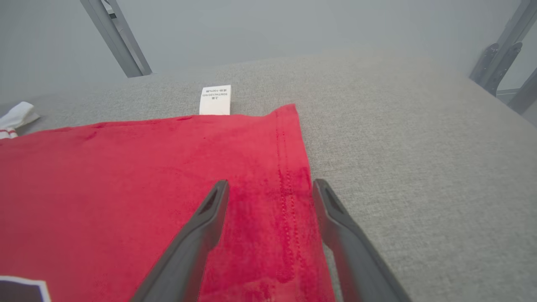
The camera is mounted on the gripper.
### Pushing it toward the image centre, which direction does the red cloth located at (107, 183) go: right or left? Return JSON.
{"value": "right"}

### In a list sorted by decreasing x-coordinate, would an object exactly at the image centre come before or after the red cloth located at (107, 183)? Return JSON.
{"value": "before"}

